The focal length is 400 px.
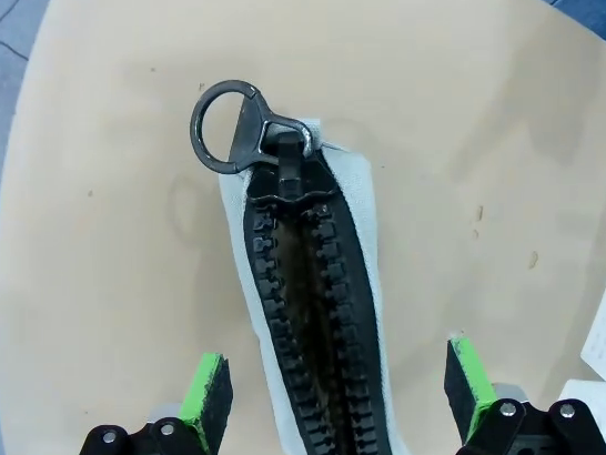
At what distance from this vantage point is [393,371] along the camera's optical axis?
25.7 centimetres

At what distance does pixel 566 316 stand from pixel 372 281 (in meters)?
0.213

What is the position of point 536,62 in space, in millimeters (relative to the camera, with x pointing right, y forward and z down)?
(163, 230, -115)

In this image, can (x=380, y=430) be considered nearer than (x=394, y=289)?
Yes

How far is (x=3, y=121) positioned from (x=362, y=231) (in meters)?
1.388

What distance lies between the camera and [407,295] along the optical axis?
249 millimetres

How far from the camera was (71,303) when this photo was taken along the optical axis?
0.238 m

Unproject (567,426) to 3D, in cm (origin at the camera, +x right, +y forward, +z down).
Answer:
(6.8, 7.9, 5.2)

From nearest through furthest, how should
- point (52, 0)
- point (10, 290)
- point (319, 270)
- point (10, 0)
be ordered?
1. point (319, 270)
2. point (52, 0)
3. point (10, 290)
4. point (10, 0)

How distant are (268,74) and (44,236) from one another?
18.0cm

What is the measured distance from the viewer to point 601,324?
25.3cm

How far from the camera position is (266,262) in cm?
14.7

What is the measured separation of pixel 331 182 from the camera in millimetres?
152

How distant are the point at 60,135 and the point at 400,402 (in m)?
0.293

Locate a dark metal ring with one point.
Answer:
(228, 125)

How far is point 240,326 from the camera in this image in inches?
9.69

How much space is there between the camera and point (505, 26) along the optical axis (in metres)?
0.225

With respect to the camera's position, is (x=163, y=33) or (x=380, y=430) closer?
(x=380, y=430)
